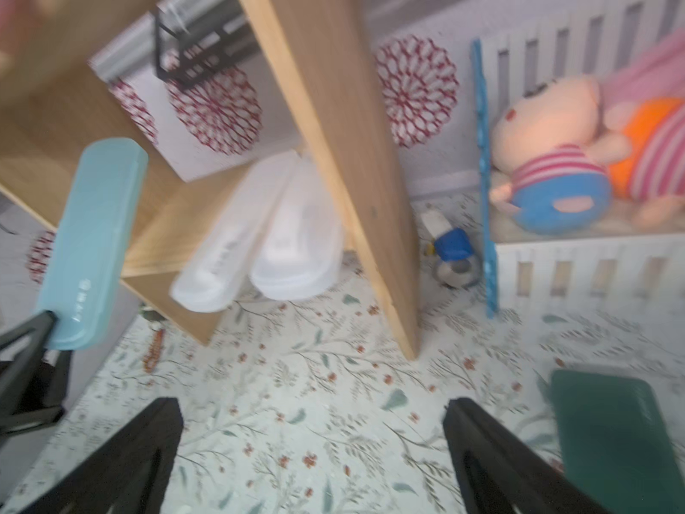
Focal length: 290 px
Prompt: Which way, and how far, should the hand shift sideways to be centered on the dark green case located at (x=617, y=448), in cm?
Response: 24.7 cm right, roughly.

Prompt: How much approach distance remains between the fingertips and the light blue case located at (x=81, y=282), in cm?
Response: Still 18.2 cm.

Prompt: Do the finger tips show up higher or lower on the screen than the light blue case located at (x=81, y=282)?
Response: In the picture, the finger tips appear lower than the light blue case located at (x=81, y=282).

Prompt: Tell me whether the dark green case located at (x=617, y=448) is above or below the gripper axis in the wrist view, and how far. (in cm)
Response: Roughly 15.0 cm down.

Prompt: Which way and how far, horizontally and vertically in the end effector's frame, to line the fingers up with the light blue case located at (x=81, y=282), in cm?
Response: The gripper should go 23.6 cm left and 6.8 cm down.

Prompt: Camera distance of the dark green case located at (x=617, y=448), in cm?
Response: Approximately 23.4 cm.

